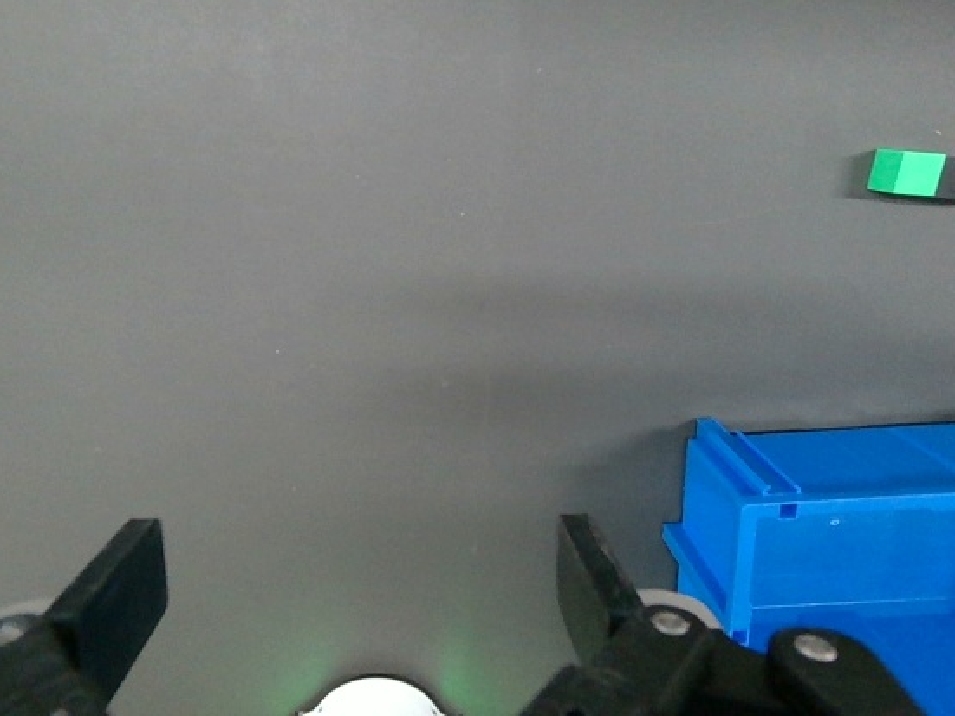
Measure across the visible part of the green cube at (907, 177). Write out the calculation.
Actual size ≈ 3.5 cm
Edge pixels: (906, 194), (909, 151)
Size in the image = √((909 - 906)² + (194 - 151)²) = 43 px
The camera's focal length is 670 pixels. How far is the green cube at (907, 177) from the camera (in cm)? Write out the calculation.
Depth = focal length × actual size / size in the image = 670 × 3.5 / 43 = 54.5 cm
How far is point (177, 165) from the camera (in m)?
0.58
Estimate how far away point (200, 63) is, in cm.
56.1
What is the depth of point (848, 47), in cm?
55.9
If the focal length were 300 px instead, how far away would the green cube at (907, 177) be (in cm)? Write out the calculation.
Depth = focal length × actual size / size in the image = 300 × 3.5 / 43 = 24.4 cm
